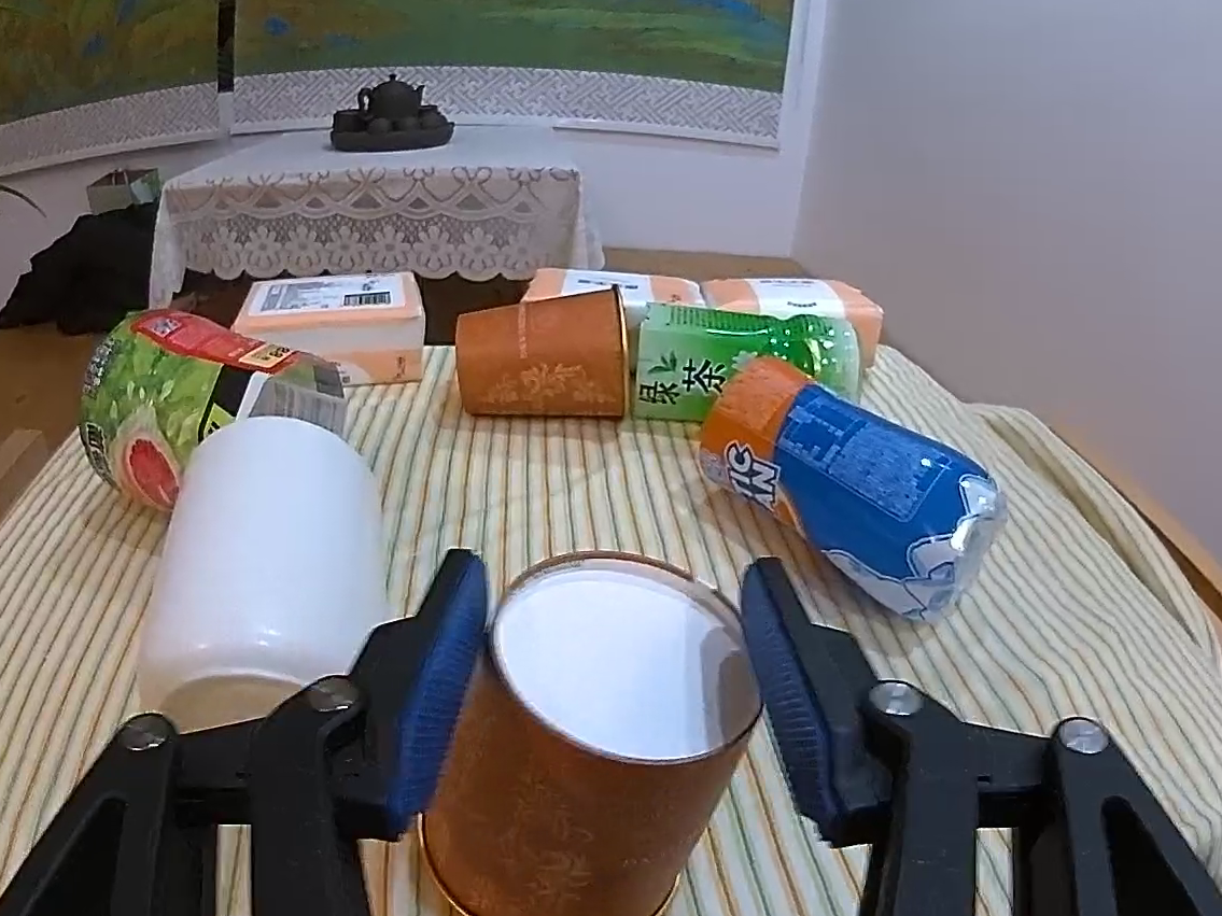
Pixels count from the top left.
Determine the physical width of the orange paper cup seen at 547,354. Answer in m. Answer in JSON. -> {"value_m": 0.059}
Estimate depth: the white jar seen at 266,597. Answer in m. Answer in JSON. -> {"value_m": 0.137}
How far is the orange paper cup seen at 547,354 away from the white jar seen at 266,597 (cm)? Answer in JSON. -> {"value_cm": 20.5}
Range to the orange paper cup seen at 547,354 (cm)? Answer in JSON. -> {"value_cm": 32.5}
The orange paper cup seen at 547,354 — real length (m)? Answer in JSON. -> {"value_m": 0.085}
